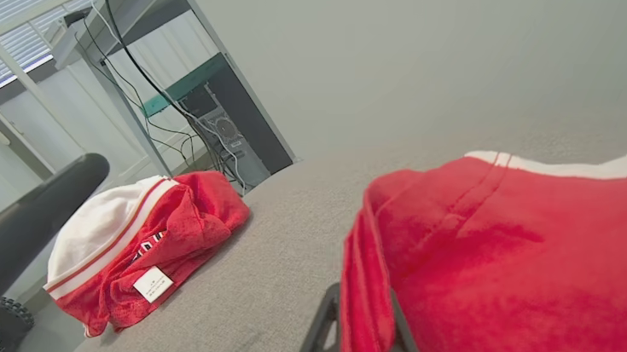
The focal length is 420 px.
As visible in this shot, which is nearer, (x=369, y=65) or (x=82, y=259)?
(x=82, y=259)

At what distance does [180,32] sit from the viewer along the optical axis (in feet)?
9.157

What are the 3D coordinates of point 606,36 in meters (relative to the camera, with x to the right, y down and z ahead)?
(0.344, -0.165, 0.497)

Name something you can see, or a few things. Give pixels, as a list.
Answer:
- garment [618,298]

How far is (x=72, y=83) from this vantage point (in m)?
2.501

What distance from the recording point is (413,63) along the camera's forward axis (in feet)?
2.281

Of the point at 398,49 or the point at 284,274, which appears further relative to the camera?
the point at 398,49

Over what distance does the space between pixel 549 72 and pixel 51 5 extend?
8.407ft

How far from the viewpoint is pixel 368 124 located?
83.3 centimetres

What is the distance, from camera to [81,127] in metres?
2.500

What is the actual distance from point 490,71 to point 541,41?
79mm

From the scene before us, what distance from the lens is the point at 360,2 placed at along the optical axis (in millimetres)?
698

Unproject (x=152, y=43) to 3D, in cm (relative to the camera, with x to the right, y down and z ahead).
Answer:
(-89.7, -72.7, 262.6)

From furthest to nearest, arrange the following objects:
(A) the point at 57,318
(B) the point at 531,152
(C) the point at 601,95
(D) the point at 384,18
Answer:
(A) the point at 57,318 → (D) the point at 384,18 → (C) the point at 601,95 → (B) the point at 531,152

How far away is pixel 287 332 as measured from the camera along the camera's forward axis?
0.769 feet

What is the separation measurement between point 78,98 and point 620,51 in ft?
8.537

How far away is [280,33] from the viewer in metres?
0.845

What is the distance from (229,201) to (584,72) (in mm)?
466
